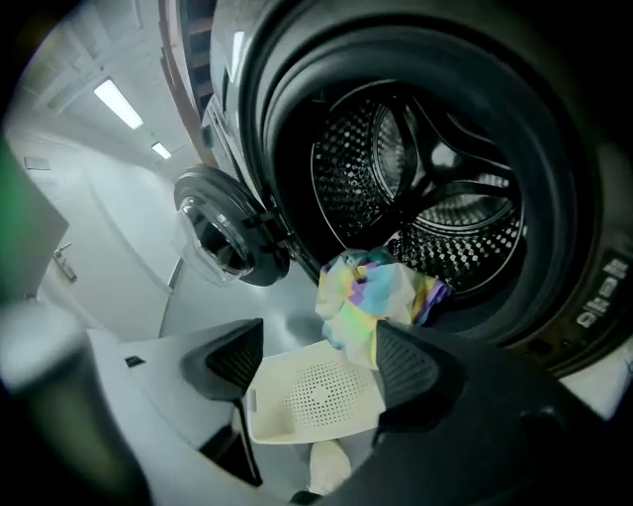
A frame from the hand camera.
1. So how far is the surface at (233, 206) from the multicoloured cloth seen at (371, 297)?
about 334 mm
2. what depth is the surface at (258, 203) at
about 320 mm
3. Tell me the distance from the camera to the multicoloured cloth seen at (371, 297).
about 207 mm
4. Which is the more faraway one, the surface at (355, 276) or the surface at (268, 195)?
the surface at (268, 195)
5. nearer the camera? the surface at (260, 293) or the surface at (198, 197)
the surface at (198, 197)
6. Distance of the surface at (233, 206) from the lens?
about 305 mm
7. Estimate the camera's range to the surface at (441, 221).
about 423 mm
